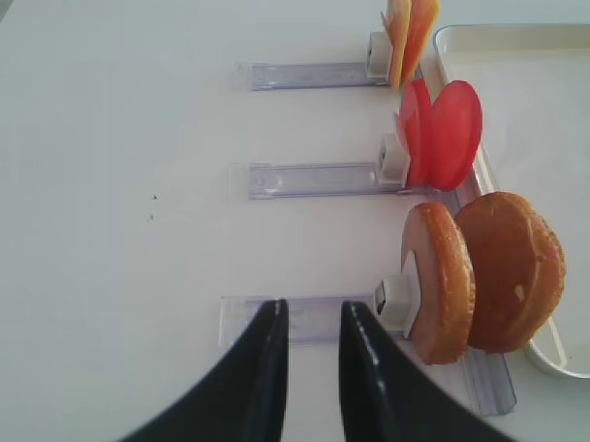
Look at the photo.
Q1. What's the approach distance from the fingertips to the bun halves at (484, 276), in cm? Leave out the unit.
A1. 14.9

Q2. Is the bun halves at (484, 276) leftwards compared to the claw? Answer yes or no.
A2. no

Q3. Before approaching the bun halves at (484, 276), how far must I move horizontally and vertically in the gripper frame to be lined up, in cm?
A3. right: 10.5, down: 7.1

